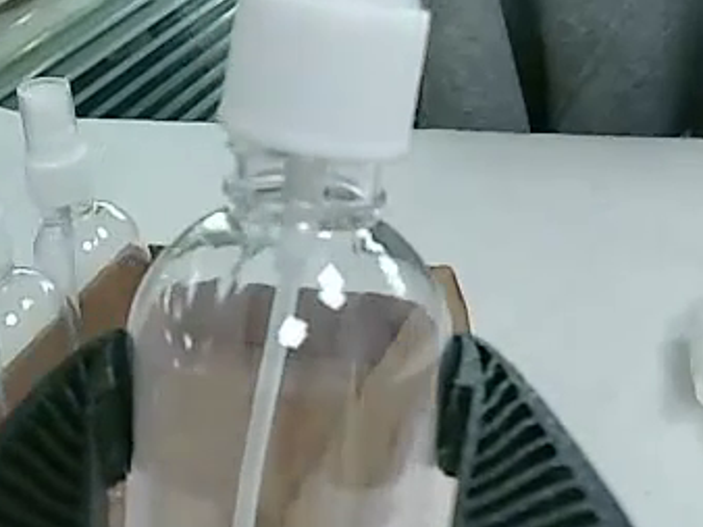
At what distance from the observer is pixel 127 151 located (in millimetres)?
625

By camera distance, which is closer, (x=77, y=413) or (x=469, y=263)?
(x=77, y=413)

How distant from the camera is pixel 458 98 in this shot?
1.786 ft

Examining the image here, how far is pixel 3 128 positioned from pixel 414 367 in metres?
0.652

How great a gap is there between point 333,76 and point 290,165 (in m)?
0.012

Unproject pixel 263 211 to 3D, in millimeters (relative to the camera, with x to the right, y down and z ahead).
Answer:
(-11, -6, 113)

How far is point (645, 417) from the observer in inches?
12.95

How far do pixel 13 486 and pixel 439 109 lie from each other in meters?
0.477

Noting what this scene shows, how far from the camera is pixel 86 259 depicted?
0.325 metres

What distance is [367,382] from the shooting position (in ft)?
0.387

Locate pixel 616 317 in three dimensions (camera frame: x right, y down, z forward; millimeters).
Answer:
(105, 22, 377)

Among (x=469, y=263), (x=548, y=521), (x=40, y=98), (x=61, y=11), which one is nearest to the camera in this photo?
(x=548, y=521)

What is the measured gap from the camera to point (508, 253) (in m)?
0.435

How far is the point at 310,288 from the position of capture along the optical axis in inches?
4.51

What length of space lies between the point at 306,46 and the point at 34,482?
0.184 feet

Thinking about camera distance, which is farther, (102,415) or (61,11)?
(61,11)

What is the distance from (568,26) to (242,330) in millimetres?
419

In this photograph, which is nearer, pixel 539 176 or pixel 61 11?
pixel 539 176

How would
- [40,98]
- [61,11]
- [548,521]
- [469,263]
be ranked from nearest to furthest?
[548,521]
[40,98]
[469,263]
[61,11]

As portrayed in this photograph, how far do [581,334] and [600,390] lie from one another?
0.112ft

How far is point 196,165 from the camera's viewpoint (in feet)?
1.912

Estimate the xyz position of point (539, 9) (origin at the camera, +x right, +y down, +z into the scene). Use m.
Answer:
(0.099, -0.134, 0.503)

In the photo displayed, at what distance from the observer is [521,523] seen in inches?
3.92
